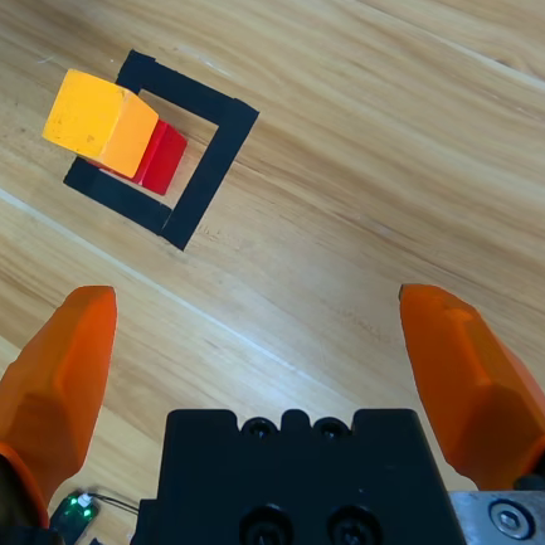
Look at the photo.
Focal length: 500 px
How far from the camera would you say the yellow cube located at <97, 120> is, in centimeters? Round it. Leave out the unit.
25
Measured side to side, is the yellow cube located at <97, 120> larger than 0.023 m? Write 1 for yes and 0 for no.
1
